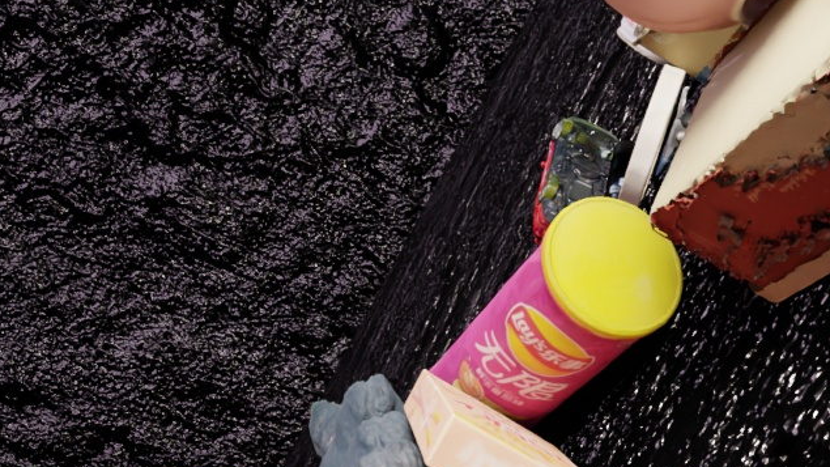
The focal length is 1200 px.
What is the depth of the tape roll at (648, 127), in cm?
70.7
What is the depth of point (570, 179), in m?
0.797
